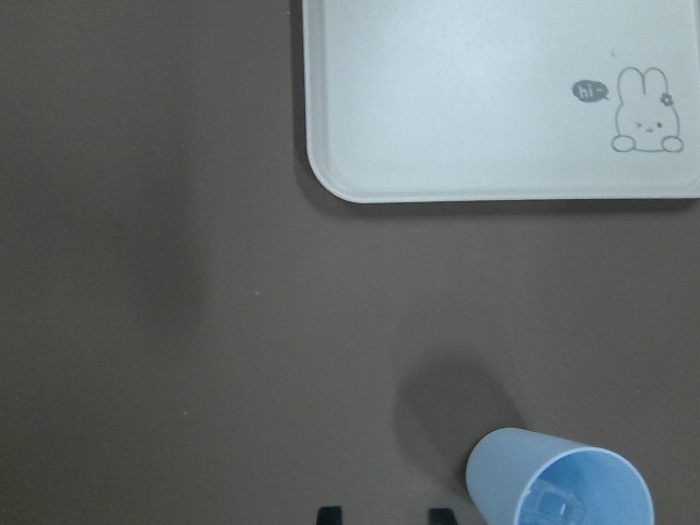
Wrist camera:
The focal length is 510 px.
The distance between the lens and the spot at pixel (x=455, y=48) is 13.4 in.
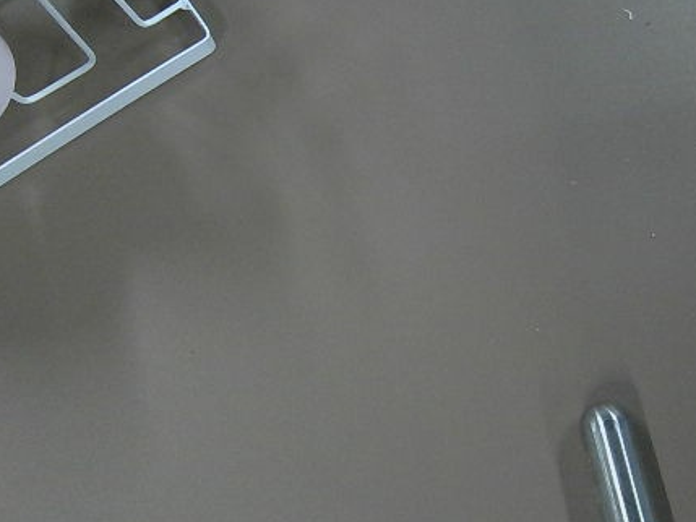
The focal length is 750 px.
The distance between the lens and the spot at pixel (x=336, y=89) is 15.9 in.
